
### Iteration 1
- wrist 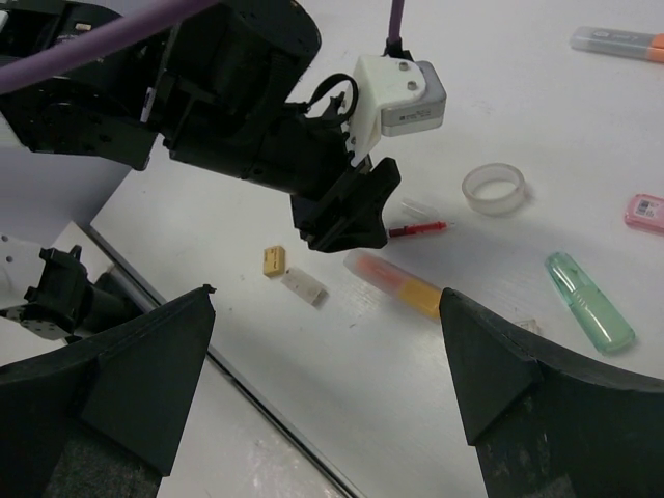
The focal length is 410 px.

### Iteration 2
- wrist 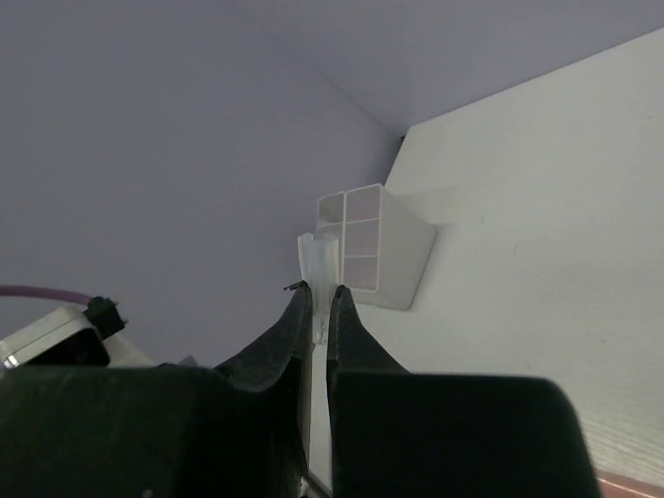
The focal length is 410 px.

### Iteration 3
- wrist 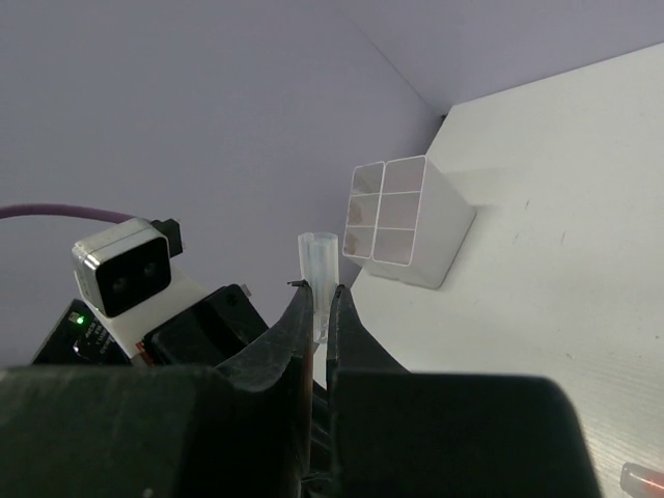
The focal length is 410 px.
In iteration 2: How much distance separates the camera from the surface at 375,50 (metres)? 0.735
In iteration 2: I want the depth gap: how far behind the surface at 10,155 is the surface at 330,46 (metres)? 0.191

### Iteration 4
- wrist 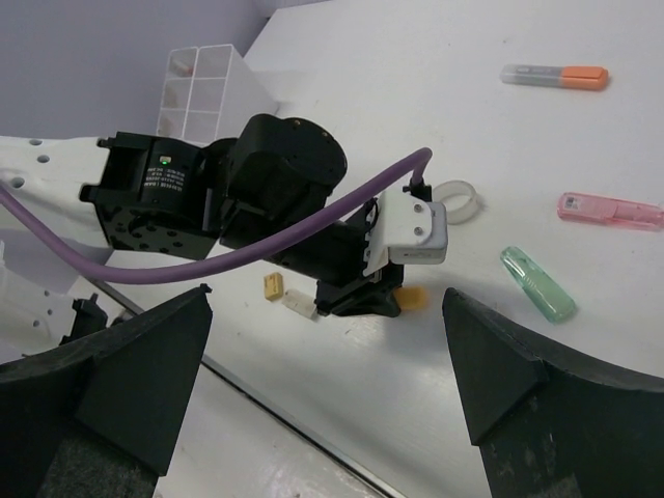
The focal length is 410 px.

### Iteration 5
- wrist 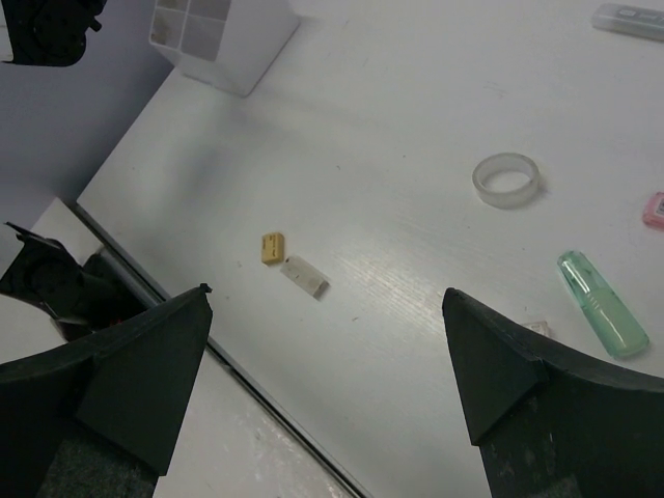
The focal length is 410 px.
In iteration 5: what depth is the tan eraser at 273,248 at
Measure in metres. 0.448
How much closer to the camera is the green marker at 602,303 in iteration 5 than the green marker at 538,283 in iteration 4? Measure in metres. 0.076
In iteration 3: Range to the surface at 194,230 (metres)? 0.671
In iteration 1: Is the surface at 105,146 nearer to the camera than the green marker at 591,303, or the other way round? surface at 105,146
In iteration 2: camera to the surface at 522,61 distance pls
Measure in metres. 0.631
